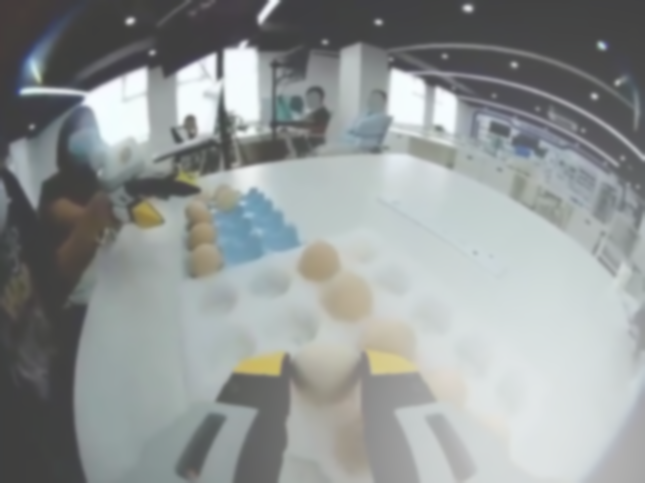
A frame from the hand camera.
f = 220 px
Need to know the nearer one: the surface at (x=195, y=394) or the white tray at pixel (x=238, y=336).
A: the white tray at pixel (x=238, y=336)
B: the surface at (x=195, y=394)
B
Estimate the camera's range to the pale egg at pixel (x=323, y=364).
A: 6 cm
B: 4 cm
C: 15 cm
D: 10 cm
D
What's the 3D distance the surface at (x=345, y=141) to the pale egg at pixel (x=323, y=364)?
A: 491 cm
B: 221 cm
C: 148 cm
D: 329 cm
B
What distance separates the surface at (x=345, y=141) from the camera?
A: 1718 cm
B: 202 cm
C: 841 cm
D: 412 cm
B
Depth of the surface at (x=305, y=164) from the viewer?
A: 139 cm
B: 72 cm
B
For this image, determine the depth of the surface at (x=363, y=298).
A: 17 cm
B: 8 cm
A
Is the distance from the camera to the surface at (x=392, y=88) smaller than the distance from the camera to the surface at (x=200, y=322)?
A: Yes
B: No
B
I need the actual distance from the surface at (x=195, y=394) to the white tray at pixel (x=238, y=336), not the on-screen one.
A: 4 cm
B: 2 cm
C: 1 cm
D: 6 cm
D
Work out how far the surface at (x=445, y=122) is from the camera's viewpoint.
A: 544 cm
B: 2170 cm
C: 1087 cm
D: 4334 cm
A
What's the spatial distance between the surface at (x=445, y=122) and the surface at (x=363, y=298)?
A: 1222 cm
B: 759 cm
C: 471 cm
B
